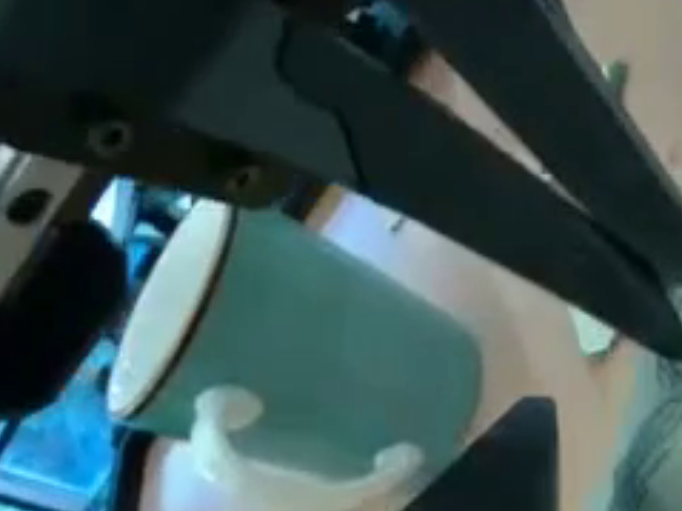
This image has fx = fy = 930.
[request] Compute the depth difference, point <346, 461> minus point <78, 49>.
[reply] ~232mm
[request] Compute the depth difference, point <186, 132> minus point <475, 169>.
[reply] ~25mm
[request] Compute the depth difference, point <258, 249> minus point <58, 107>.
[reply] ~216mm
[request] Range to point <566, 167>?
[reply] ~96mm
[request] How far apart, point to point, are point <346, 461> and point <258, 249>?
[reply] ~84mm
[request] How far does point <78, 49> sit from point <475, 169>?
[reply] ~46mm
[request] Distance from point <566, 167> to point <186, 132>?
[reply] ~53mm
